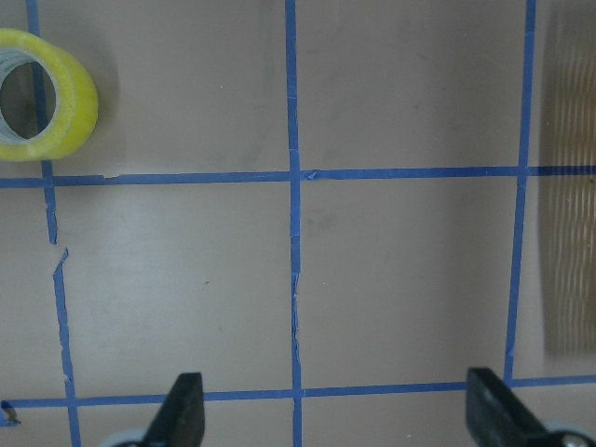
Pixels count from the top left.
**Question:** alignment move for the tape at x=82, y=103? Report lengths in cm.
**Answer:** left by 20.5 / up by 13.8

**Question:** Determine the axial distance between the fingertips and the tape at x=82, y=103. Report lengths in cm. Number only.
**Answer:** 23.8

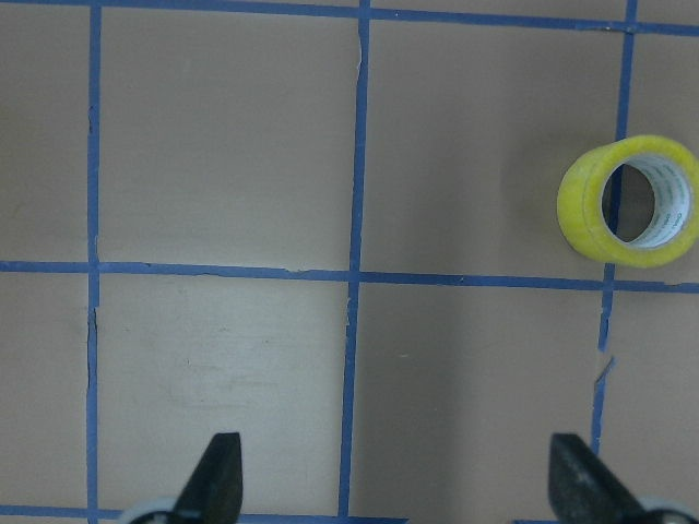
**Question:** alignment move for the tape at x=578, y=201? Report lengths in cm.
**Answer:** right by 17.8 / up by 8.0

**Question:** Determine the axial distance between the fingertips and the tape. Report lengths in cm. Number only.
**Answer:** 28.5

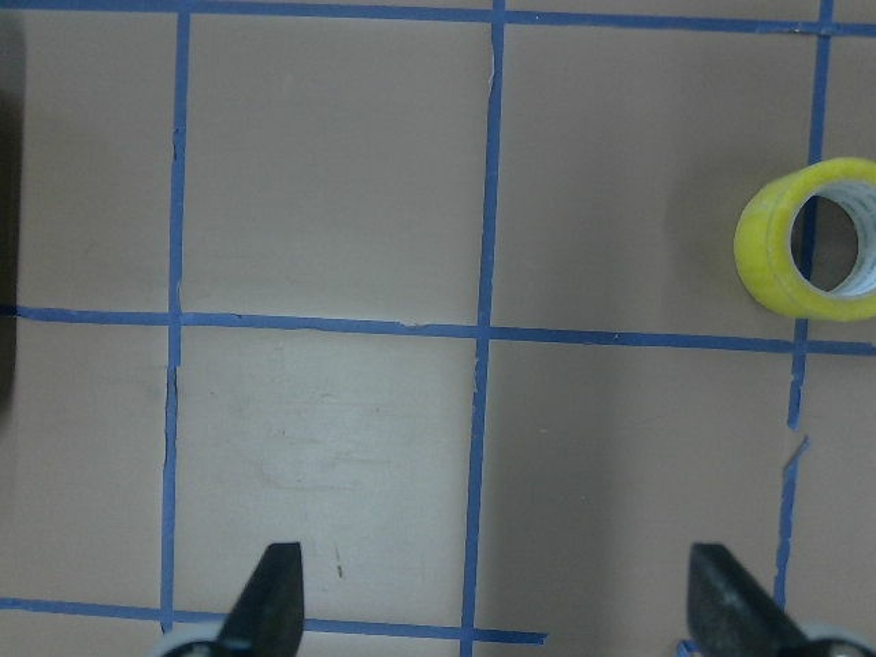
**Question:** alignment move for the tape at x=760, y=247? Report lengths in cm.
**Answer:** right by 20.7 / up by 8.3

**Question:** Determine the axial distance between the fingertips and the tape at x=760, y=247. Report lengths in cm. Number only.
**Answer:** 29.5

